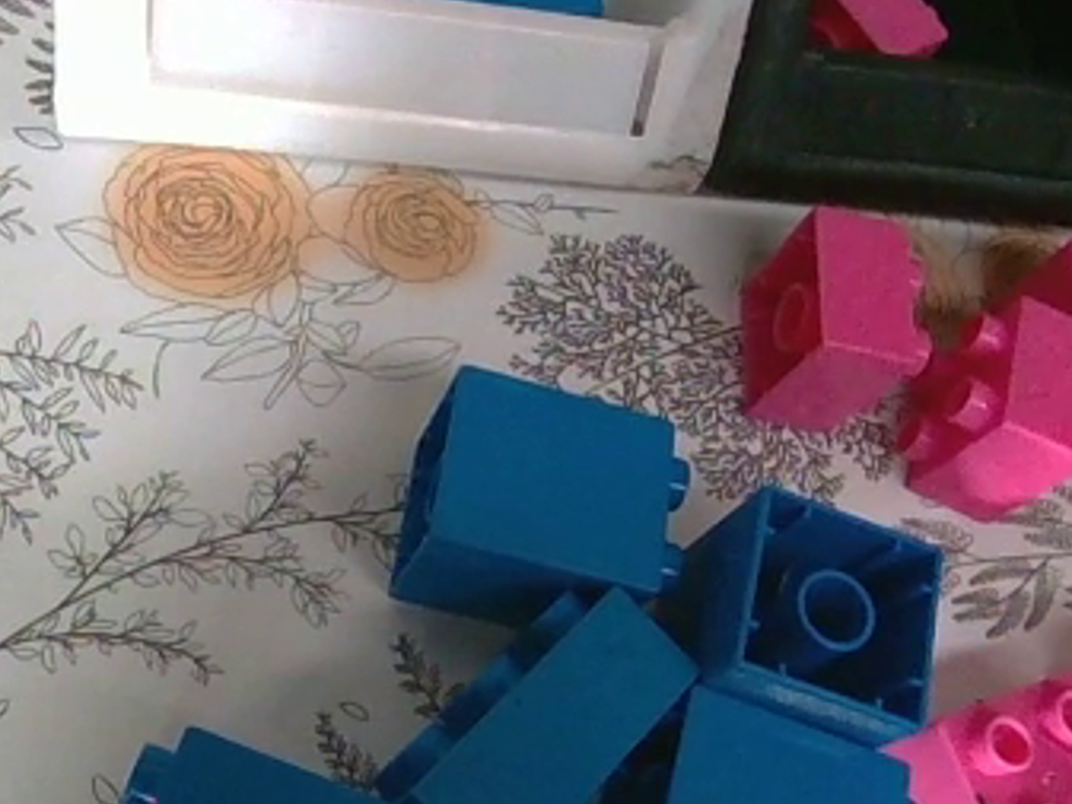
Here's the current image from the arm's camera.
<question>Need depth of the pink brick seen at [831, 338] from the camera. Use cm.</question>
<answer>22.4</answer>
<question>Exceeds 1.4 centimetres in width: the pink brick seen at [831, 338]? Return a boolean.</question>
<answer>True</answer>
